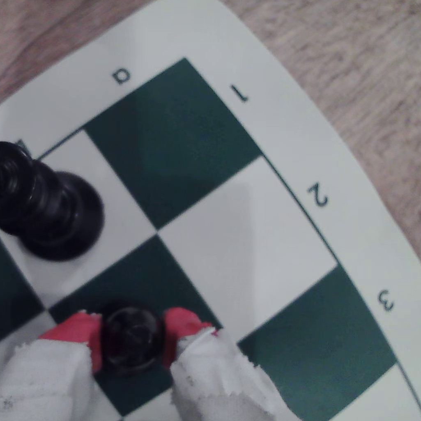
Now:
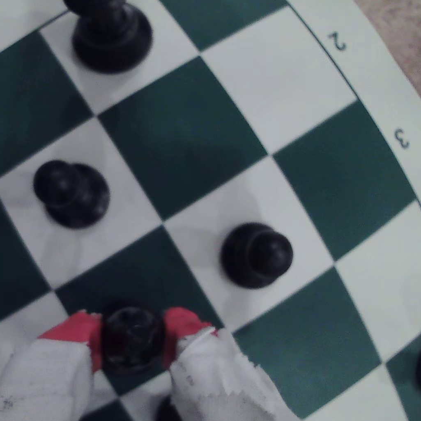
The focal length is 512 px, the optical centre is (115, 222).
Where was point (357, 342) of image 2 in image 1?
out of view
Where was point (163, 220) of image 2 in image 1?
[123, 416]
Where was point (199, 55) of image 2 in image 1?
[156, 234]
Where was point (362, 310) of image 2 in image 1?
out of view
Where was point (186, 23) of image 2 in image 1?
[141, 193]
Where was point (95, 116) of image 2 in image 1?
[46, 310]
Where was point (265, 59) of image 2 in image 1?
[231, 232]
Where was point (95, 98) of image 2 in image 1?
[45, 289]
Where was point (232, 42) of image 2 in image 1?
[194, 214]
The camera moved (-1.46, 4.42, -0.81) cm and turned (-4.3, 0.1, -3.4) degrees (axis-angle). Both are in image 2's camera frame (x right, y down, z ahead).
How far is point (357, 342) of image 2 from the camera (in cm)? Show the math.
Match in image 1: out of view, so can't triangulate
Estimated depth ≈ 13.3 cm
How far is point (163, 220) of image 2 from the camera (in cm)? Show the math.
Match in image 1: (123, 416)
Lens distortion: too large to triangulate
Estimated depth ≈ 14.3 cm
